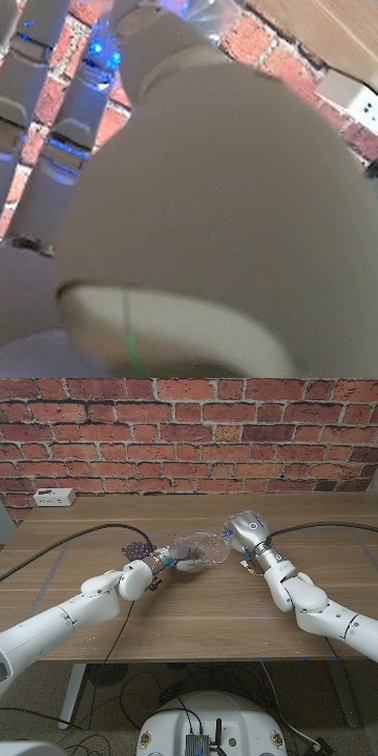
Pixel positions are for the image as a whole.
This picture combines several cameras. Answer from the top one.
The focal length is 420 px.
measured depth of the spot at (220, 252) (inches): 2.1
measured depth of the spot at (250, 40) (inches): 27.3
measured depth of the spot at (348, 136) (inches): 38.7
